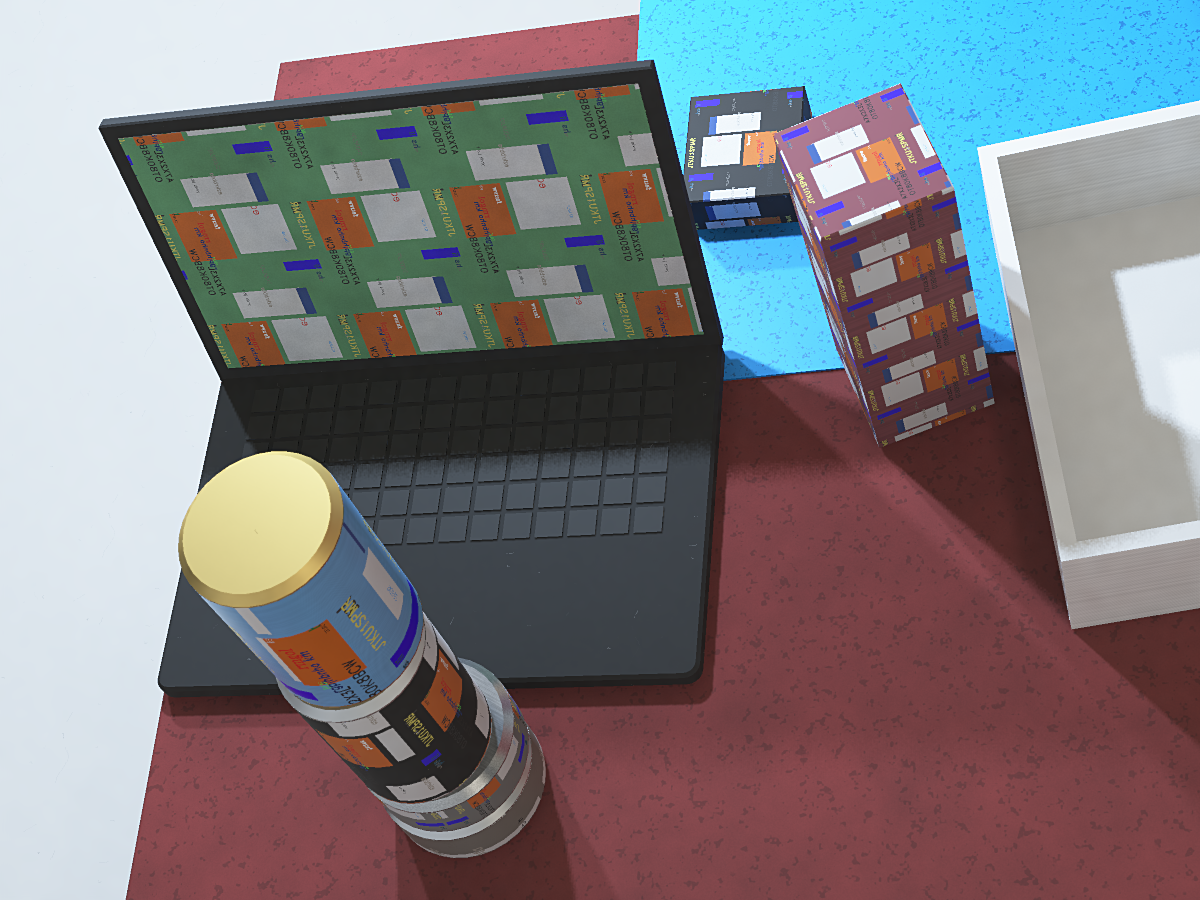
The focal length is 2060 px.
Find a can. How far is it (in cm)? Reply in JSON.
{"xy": [301, 578], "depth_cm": 84.1}
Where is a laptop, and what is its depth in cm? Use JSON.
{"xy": [460, 354], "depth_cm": 122.2}
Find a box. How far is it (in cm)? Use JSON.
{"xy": [740, 157], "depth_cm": 123.0}
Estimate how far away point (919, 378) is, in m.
1.091
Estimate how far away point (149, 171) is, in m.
1.155
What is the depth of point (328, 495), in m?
0.856
